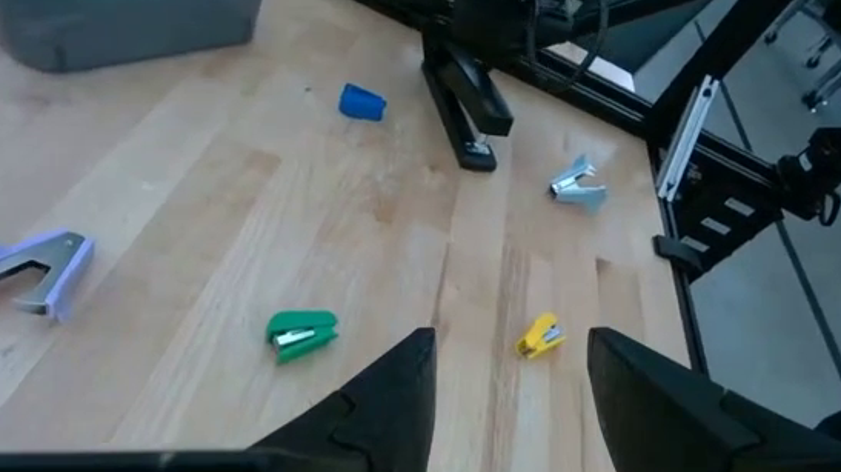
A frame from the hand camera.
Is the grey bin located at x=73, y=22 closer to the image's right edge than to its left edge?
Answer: No
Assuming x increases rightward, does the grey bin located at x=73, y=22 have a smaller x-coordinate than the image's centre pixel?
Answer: Yes
